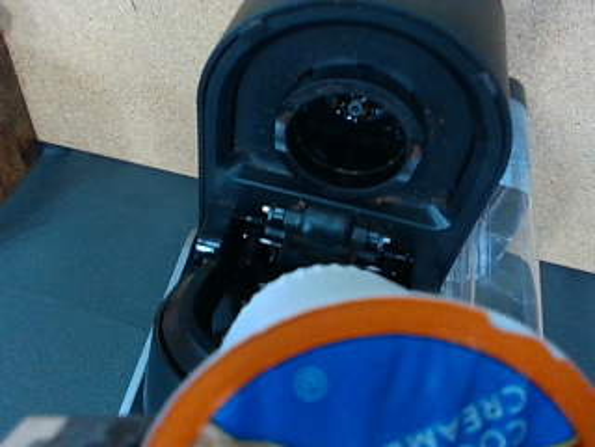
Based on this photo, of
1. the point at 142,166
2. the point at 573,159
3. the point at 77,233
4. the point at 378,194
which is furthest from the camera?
the point at 142,166

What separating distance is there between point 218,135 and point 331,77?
2.19 inches

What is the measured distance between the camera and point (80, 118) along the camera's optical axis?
62.2 cm

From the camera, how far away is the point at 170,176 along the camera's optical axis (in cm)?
64.6

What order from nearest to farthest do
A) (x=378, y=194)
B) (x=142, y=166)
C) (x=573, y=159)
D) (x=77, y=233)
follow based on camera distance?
(x=378, y=194), (x=573, y=159), (x=77, y=233), (x=142, y=166)

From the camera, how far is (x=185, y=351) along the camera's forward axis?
0.196 meters

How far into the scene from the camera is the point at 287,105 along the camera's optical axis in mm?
213

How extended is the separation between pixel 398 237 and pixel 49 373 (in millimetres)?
367

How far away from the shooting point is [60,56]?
0.567 metres

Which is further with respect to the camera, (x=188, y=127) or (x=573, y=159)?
(x=188, y=127)

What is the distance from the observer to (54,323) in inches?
20.21

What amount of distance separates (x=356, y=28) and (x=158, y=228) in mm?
444

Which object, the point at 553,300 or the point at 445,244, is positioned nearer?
the point at 445,244

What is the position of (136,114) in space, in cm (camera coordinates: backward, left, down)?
(-60.2, 18.0, -11.4)

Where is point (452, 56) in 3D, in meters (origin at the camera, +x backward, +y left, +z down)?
(-0.184, -0.047, -0.053)

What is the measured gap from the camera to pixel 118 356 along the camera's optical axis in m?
0.502

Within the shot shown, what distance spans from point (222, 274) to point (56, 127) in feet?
1.583

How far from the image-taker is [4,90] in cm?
58.3

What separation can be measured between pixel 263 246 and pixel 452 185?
0.299ft

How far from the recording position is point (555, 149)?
52.5 centimetres

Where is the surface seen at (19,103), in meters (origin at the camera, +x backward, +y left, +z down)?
(-0.611, 0.307, -0.127)

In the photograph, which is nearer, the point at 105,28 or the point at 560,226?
the point at 105,28

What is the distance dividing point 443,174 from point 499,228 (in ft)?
0.557
